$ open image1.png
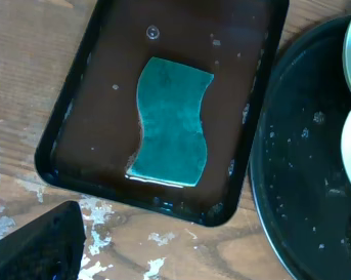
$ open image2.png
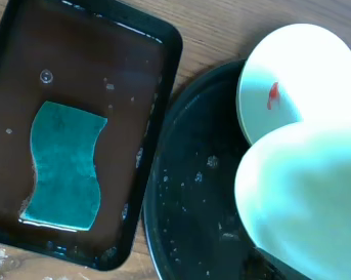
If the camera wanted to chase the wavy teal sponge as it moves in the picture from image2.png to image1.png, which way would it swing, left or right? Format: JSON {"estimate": "right"}
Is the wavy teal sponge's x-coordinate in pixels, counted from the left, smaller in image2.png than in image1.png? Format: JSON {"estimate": "yes"}
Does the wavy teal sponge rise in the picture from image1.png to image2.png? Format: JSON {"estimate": "no"}
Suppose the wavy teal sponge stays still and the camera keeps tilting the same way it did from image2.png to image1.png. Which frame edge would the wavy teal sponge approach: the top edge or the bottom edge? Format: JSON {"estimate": "the top edge"}
